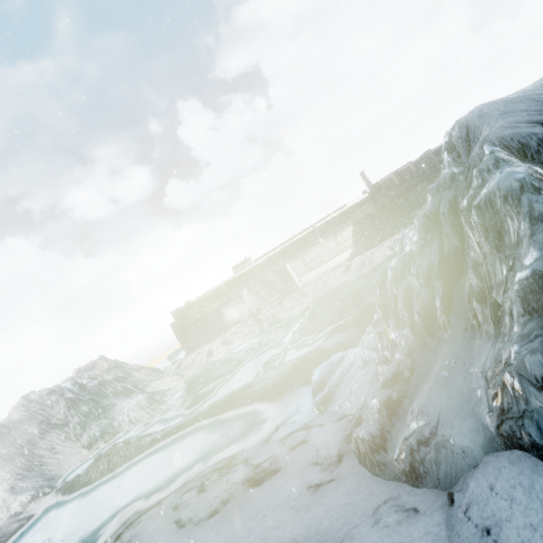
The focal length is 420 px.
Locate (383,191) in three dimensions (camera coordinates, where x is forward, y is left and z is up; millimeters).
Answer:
(41441, -10329, 7422)

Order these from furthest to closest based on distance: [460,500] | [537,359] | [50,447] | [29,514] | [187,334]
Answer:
[187,334] → [50,447] → [29,514] → [460,500] → [537,359]

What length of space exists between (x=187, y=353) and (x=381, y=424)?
37.7m

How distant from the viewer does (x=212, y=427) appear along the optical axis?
60.2ft

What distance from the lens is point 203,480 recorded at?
12136mm

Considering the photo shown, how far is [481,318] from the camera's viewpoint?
288 inches

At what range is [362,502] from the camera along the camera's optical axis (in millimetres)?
7737

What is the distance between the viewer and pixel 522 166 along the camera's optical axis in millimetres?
6533

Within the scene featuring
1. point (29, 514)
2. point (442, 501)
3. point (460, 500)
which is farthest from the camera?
point (29, 514)

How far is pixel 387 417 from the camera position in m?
8.25

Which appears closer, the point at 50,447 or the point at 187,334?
the point at 50,447

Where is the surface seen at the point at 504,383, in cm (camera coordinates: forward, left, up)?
(590, -308, -152)

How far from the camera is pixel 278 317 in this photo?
37304 millimetres

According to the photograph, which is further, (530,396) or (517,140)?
(517,140)

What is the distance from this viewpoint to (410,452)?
7.36m

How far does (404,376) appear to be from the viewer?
8.44 metres

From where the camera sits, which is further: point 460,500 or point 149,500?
point 149,500

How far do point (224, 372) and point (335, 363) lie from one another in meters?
14.2

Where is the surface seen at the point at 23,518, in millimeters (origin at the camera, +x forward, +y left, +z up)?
(19891, 12785, -12736)

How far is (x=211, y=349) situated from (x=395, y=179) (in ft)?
77.6

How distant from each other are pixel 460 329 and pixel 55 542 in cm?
1718

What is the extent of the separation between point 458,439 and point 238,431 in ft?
35.9

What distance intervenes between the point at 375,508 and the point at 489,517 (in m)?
2.30
